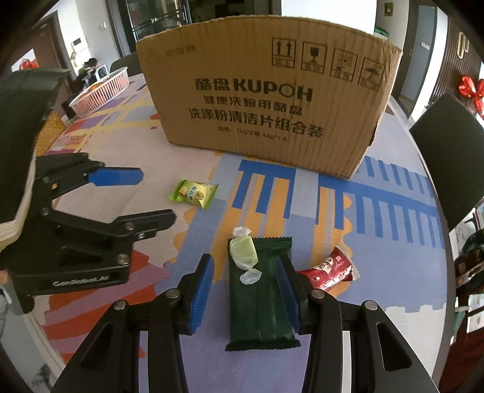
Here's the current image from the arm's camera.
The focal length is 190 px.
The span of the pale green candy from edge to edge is 2 cm.
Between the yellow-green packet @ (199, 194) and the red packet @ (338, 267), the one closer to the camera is the red packet.
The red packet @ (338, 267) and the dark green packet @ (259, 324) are 7 cm apart.
